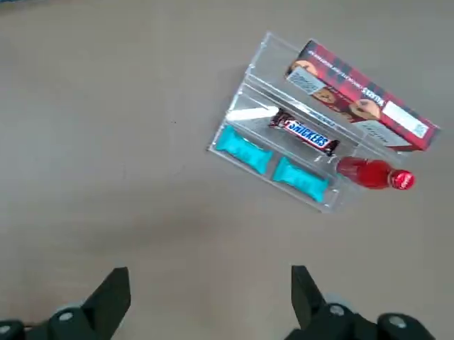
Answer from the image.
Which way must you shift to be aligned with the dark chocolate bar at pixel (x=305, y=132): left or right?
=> Right.
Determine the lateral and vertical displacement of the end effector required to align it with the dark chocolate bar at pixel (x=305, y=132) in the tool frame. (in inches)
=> Right 6.2 in / up 3.3 in.
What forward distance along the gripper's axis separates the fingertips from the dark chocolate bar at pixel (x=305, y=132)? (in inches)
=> 15.5 in.
